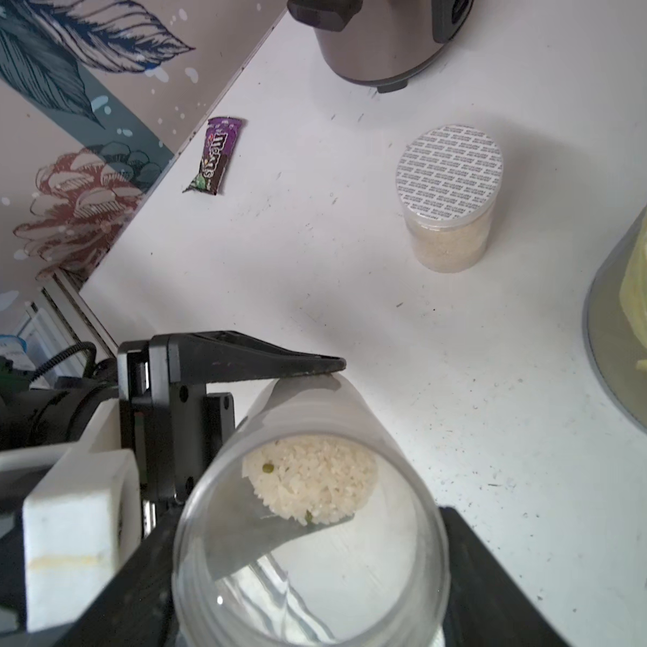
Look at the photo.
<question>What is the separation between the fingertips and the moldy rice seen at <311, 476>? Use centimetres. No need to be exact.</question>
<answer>6 cm.</answer>
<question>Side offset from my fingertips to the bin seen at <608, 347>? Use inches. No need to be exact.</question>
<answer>Right: 9 in.</answer>
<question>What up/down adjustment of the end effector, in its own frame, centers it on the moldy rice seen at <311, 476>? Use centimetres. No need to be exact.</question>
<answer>Down: 4 cm.</answer>
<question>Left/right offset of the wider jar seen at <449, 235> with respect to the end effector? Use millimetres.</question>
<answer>Right: 118 mm.</answer>
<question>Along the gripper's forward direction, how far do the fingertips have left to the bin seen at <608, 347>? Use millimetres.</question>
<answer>190 mm.</answer>
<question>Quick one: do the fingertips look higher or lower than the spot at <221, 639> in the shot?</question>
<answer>Higher.</answer>
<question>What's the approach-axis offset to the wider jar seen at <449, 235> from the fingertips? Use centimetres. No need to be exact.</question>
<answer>25 cm.</answer>
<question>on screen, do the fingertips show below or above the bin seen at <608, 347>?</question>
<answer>Below.</answer>
